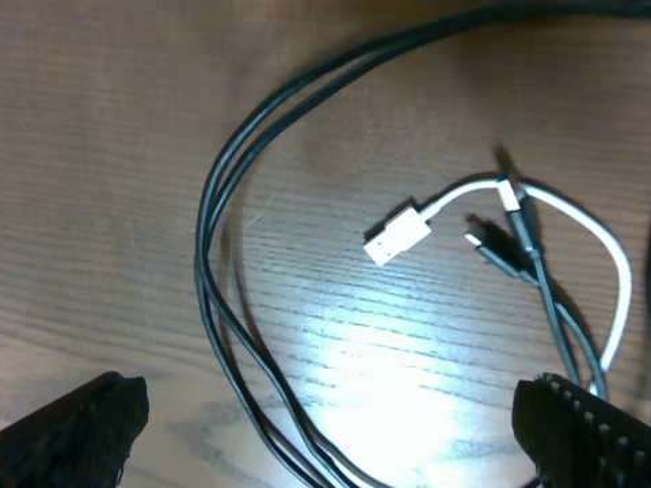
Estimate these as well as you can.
1. camera to the surface at (648,198) distance pls
[A] 92 millimeters
[B] 50 millimeters
[C] 27 millimeters
[D] 170 millimeters
D
2. What's the z-distance of the surface at (10,124) from the camera?
[A] 312 millimeters
[B] 126 millimeters
[C] 198 millimeters
C
3. Work out how far the surface at (259,143) is from the camera's viewpoint.
[A] 104 millimeters
[B] 183 millimeters
B
4. The surface at (648,198) to the surface at (281,233), how far?
[A] 150 millimeters
[B] 283 millimeters
A
5. In three-dimensional space, how far apart are the surface at (171,357) and the surface at (604,86)?
[A] 107 millimeters
[B] 51 millimeters
[C] 223 millimeters
[D] 24 millimeters
C
